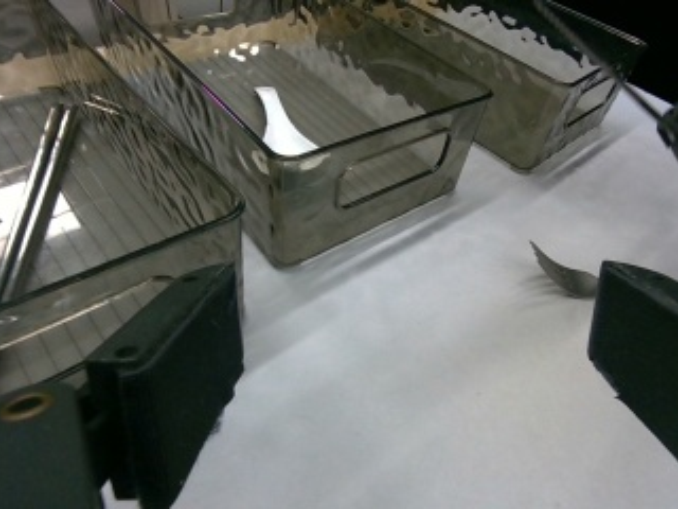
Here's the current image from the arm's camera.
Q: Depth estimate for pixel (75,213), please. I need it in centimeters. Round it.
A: About 27 cm
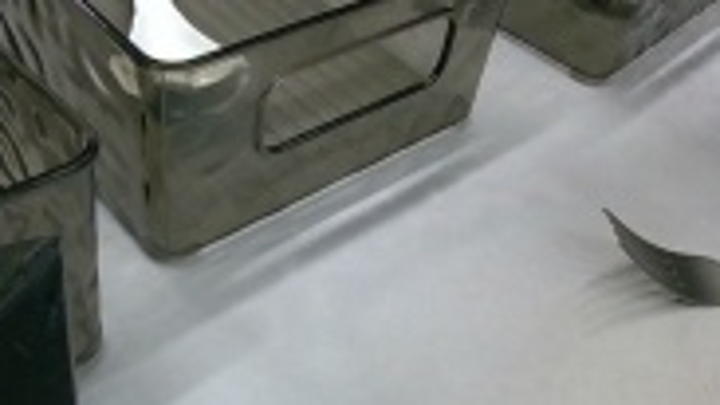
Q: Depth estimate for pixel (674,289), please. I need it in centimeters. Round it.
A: About 30 cm
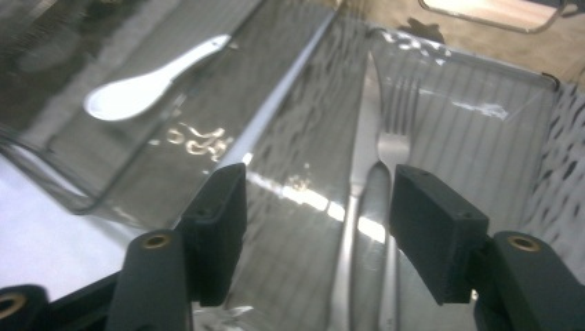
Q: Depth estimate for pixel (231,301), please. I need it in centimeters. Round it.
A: About 19 cm
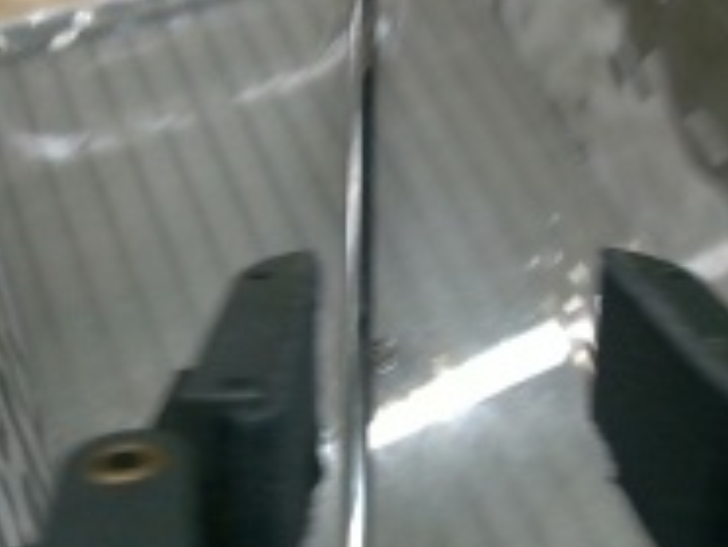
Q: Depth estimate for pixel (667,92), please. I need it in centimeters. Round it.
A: About 19 cm
